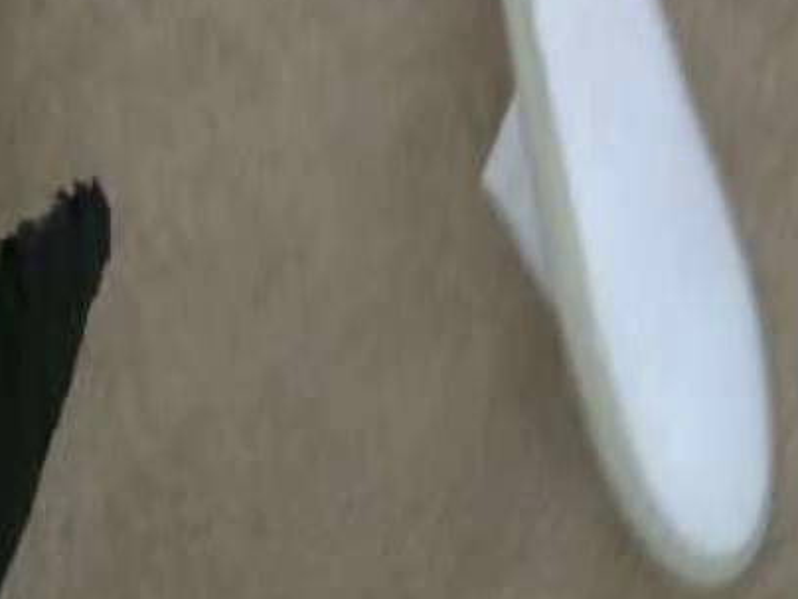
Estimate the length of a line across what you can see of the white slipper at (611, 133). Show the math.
Real span ≈ 7.9 cm
Edges: (485, 175), (693, 106)
Span in the image = sqrt((693 - 485)^2 + (175 - 106)^2) = 219 px
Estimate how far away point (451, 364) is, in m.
0.356
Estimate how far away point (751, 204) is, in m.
0.373
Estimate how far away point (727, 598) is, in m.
0.341
